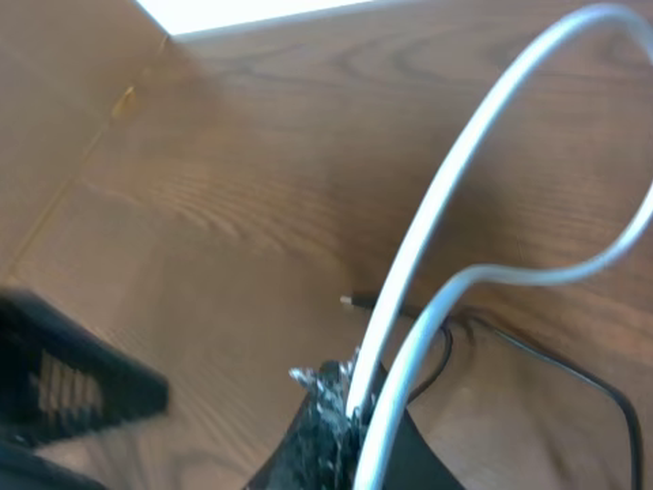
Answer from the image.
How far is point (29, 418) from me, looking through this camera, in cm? It's roughly 18 cm from the lens.
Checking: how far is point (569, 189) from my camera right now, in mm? Roughly 316 mm.
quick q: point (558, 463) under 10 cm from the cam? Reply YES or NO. NO
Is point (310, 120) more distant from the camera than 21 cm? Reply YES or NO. YES
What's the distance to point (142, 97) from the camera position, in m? I'd say 0.82 m.
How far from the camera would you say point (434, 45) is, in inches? 18 in.
